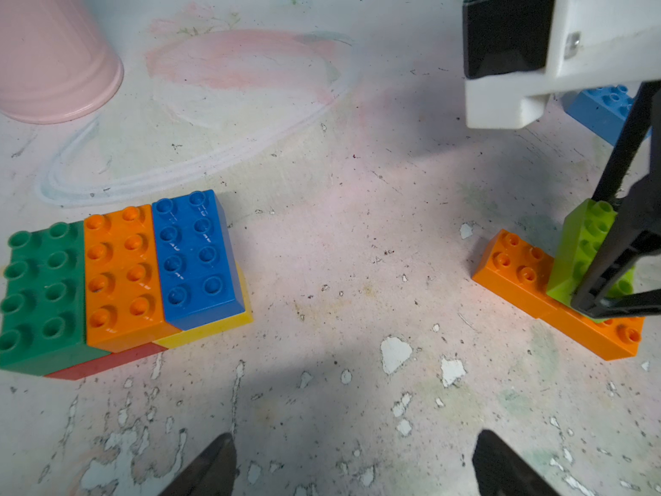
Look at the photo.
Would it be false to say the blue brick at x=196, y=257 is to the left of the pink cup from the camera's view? yes
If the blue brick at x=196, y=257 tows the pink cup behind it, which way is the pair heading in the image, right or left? right
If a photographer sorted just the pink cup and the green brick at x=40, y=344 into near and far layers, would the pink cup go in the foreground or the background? the background
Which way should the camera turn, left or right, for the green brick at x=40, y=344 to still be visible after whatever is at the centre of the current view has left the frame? left
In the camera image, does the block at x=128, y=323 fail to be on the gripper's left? no
